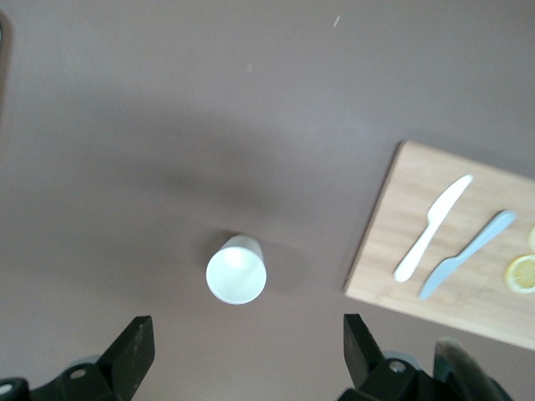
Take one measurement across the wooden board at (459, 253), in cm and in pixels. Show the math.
Actual span ≈ 24.2 cm
Edges: (439, 322), (485, 165)
Span in pixels = √((485 - 439)² + (322 - 165)²) = 164 px
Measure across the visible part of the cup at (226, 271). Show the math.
Actual span ≈ 7.5 cm
Edges: (206, 276), (263, 264)
Span in pixels = √((263 - 206)² + (276 - 264)²) = 58 px
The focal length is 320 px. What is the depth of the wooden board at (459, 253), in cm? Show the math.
Depth = focal length · actual span / span in pixels = 320 · 24.2 / 164 = 47.2 cm
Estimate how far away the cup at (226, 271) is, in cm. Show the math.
Depth = focal length · actual span / span in pixels = 320 · 7.5 / 58 = 41.4 cm
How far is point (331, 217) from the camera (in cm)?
46.8
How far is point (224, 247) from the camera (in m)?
0.409
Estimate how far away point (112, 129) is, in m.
0.447
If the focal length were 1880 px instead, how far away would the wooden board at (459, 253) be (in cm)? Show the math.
Depth = focal length · actual span / span in pixels = 1880 · 24.2 / 164 = 277.4 cm
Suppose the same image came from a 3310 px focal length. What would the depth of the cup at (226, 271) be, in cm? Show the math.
Depth = focal length · actual span / span in pixels = 3310 · 7.5 / 58 = 428.0 cm
